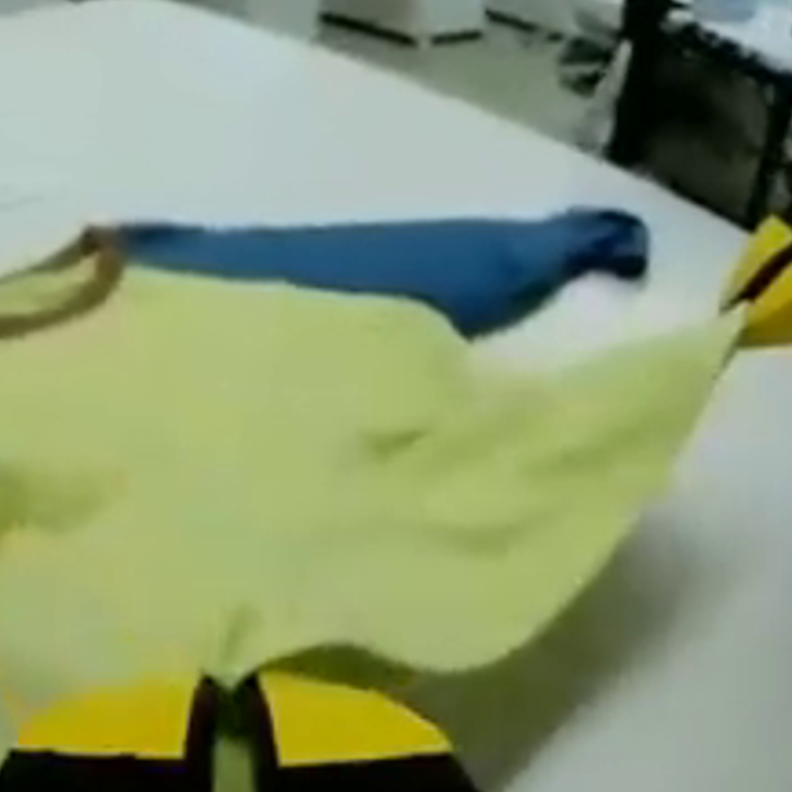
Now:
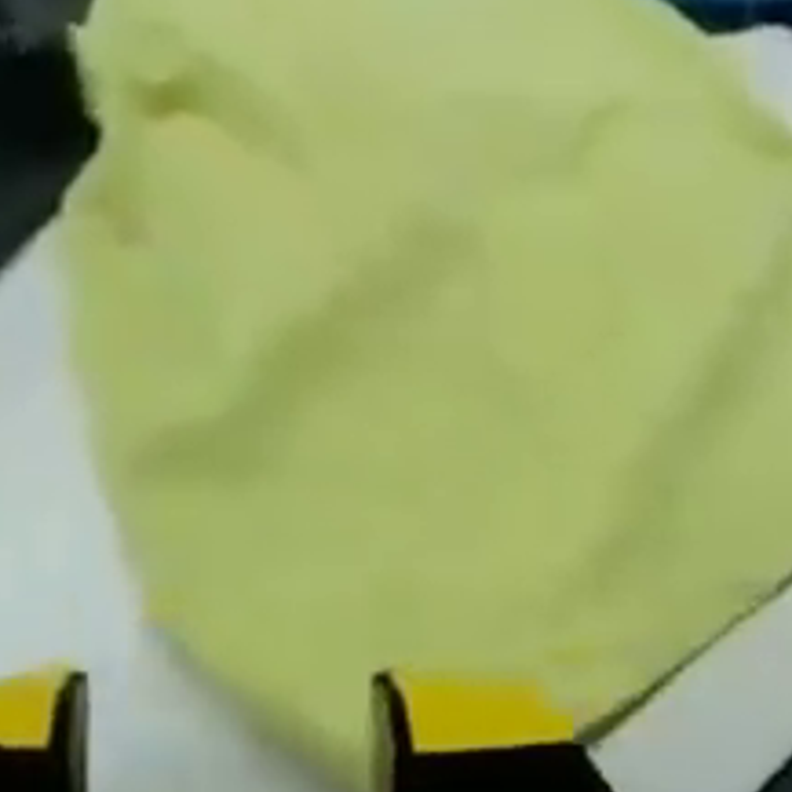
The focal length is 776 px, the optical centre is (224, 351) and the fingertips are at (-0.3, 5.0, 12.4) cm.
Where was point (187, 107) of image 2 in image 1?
out of view
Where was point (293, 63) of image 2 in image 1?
[85, 488]
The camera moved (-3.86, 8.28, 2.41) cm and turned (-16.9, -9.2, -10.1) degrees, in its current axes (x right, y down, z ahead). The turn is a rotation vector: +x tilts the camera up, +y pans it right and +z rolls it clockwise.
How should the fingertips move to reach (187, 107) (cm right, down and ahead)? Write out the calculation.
Match in image 1: out of view, so can't triangulate
Depth ≈ 26.6 cm
Right of the camera ≈ -1.3 cm
Down from the camera ≈ -8.7 cm
Offset = (right, down, depth) - fingertips = (-1.3, -8.7, 26.6) - (-0.3, 5.0, 12.4) = (-1.0, -13.7, 14.2) cm
Between the fingers? no
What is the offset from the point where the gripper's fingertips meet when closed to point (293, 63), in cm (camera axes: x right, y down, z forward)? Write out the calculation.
Match in image 1: (85, 488)
Lens distortion: too large to triangulate
Depth ≈ 28.4 cm
Right of the camera ≈ 2.7 cm
Down from the camera ≈ -11.1 cm
Offset = (right, down, depth) - fingertips = (2.7, -11.1, 28.4) - (-0.3, 5.0, 12.4) = (3.0, -16.1, 16.0) cm
Between the fingers? no
